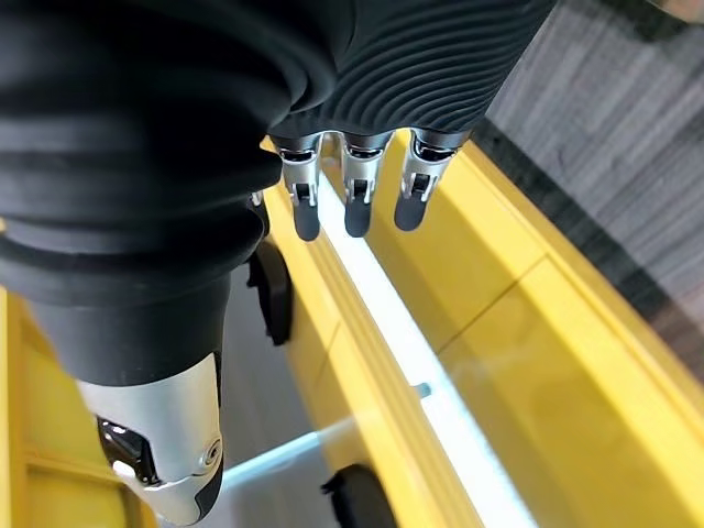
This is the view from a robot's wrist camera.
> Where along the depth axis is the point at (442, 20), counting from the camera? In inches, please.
Approximately 2.7 inches.
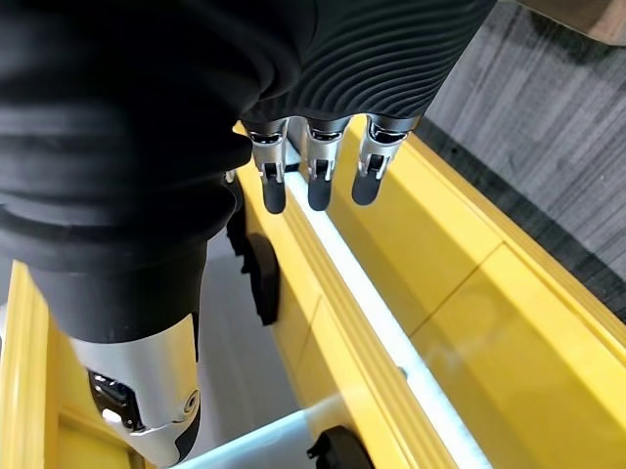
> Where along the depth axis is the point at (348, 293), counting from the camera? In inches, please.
Approximately 16.9 inches.
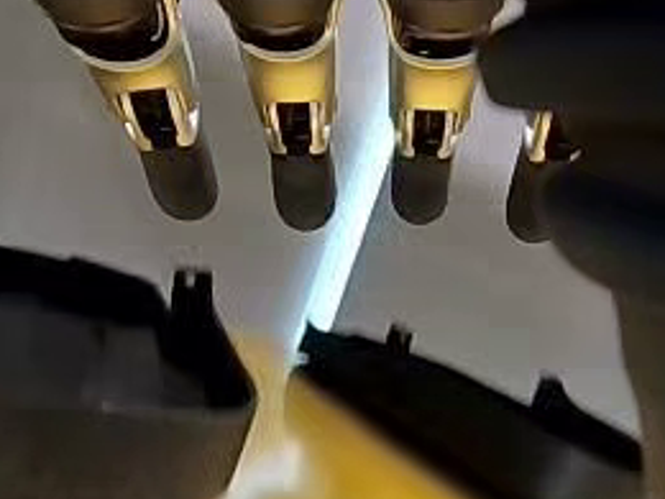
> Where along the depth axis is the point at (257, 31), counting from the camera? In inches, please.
Approximately 6.2 inches.
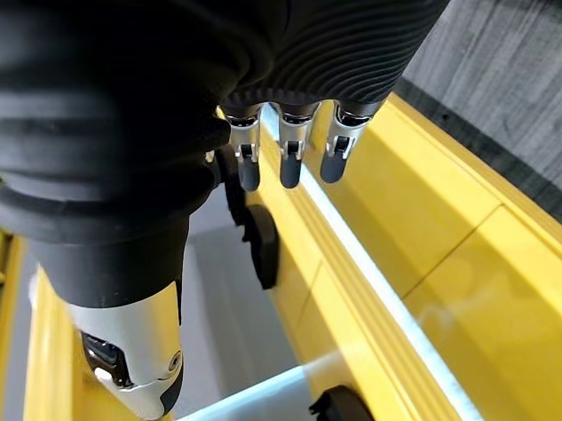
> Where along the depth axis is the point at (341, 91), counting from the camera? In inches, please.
Approximately 3.7 inches.
